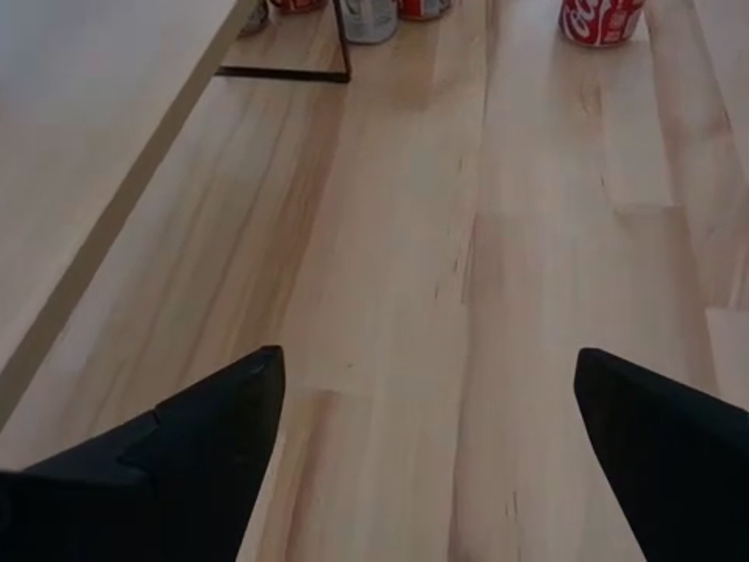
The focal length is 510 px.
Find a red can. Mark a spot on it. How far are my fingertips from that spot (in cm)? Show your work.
Where the fingertips would meet: pixel (435, 374), depth ≈ 11.0 cm
Red can: pixel (598, 25), depth ≈ 41.5 cm
Forward = object depth - fingertip depth = 41.5 - 11.0 = 30.5 cm
Right of the fingertips ≈ 16.4 cm
Down from the fingertips ≈ -23.4 cm
Total distance = sqrt(forward^2 + right^2 + down^2) = sqrt(30.5^2 + 16.4^2 + (-23.4)^2) = 41.8 cm
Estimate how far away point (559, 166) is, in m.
0.365
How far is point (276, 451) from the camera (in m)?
0.272
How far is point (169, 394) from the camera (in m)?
0.294
